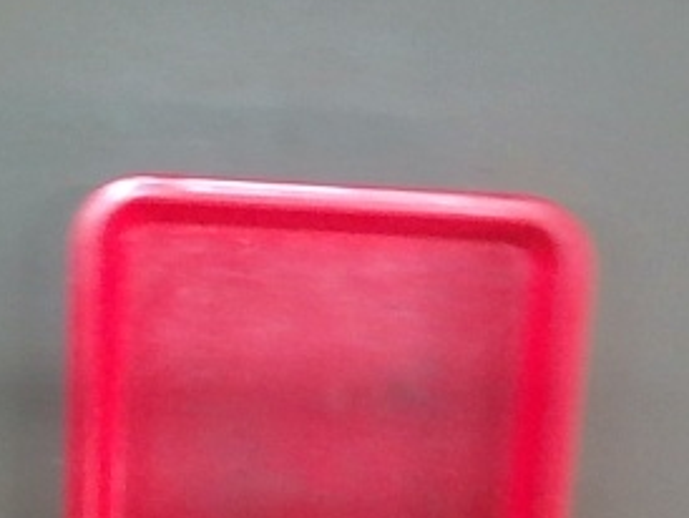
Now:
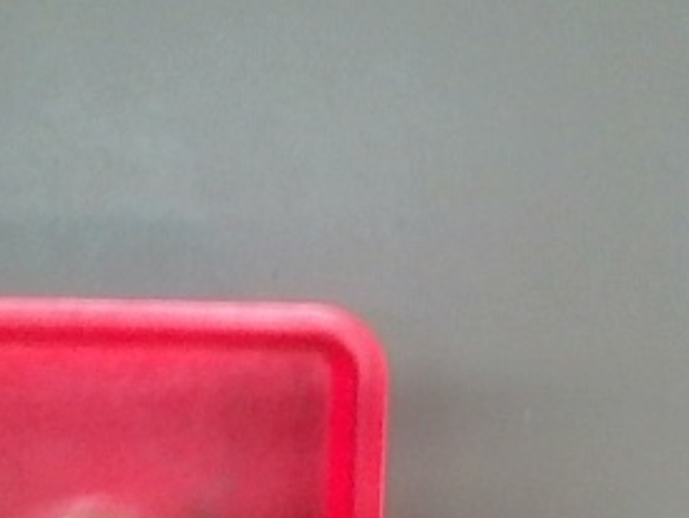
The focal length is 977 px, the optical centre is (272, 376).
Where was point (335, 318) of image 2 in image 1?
[545, 212]
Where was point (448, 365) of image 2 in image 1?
[645, 265]
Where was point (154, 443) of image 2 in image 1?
[362, 327]
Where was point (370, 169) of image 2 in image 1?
[582, 72]
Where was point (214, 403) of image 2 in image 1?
[421, 292]
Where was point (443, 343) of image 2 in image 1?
[642, 243]
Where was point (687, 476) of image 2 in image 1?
out of view
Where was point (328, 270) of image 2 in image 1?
[535, 168]
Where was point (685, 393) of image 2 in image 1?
out of view
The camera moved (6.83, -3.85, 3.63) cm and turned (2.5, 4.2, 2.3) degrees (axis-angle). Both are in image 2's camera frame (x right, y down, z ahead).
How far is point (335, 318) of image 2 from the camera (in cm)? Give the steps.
Same point in image 1: (545, 212)
Lens distortion: small
Corrected for the turn = (545, 212) rotated by (-2.5, -4.2, -2.3) degrees = (462, 249)
Shift in x = 462 − 335 = 127 px
Pixels from centre = 462 − 272 = 190 px
Depth = (focal length × move right − pixels from centre × move ahead) ÷ shift = (977 × 6.83 − 190 × 3.63) ÷ 127 = (6672.91 − 689.7) ÷ 127 = 5983.21 ÷ 127 = 47.1 cm
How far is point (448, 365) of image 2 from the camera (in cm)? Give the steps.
Same point in image 1: (645, 265)
Lens distortion: small
Corrected for the turn = (645, 265) rotated by (-2.5, -4.2, -2.3) degrees = (560, 297)
Shift in x = 560 − 448 = 112 px
Pixels from centre = 560 − 272 = 288 px
Depth = (focal length × move right − pixels from centre × move ahead) ÷ shift = (977 × 6.83 − 288 × 3.63) ÷ 112 = (6672.91 − 1045.44) ÷ 112 = 5627.47 ÷ 112 = 50.2 cm
